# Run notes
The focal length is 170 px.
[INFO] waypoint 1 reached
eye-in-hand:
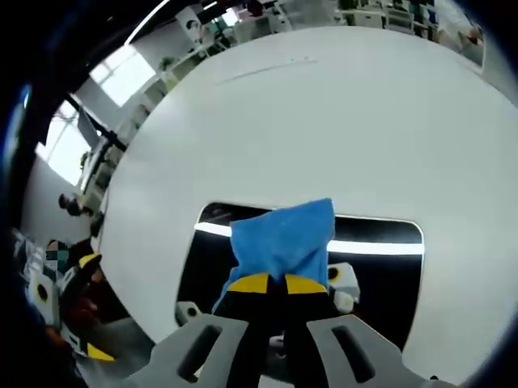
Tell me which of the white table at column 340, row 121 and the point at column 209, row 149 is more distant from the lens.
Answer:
point at column 209, row 149
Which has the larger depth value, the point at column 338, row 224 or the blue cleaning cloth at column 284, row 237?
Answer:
point at column 338, row 224
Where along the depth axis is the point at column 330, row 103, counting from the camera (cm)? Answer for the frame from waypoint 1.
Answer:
20.5
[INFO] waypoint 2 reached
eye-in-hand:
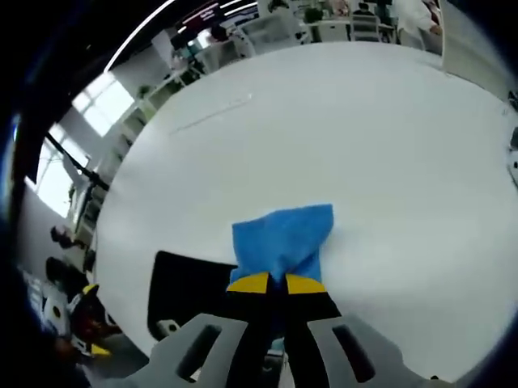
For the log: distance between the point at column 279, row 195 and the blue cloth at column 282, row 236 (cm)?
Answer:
10.8
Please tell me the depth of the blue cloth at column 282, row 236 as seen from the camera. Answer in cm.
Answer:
11.2
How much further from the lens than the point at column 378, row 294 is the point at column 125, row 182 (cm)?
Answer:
33.8
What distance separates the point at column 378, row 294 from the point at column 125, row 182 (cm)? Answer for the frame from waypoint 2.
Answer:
73.1
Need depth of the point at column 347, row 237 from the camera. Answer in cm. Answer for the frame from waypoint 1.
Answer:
12.6
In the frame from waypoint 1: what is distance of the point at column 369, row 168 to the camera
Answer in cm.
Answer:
14.7
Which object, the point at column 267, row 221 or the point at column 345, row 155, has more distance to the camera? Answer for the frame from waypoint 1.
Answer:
point at column 345, row 155
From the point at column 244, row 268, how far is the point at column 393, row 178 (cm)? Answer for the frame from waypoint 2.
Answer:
19.6
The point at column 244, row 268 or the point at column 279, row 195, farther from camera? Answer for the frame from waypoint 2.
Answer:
point at column 279, row 195
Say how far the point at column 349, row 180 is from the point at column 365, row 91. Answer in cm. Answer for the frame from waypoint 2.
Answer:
24.2
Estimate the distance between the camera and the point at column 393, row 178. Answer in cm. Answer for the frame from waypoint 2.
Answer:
17.1
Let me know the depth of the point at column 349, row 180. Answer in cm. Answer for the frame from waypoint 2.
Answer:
19.2
